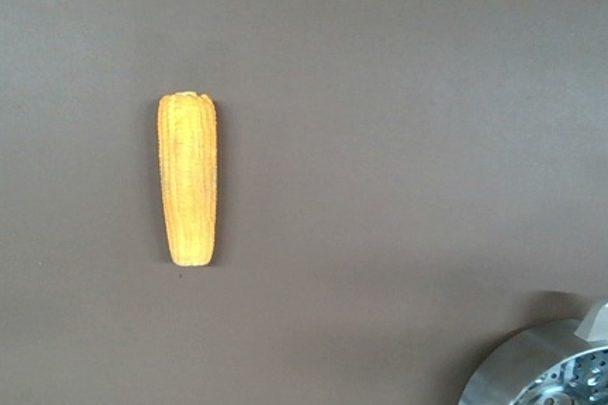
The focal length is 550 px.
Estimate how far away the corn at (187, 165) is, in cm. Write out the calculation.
Actual span ≈ 15.2 cm
Edges: (187, 92), (187, 266)
Span in the image = 266 - 92 = 174 px
Distance from the camera = focal length * actual span / span in the image = 550 * 15.2 / 174 = 48.0 cm
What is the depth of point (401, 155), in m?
0.526
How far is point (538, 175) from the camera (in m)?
0.539
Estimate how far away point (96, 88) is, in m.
0.494
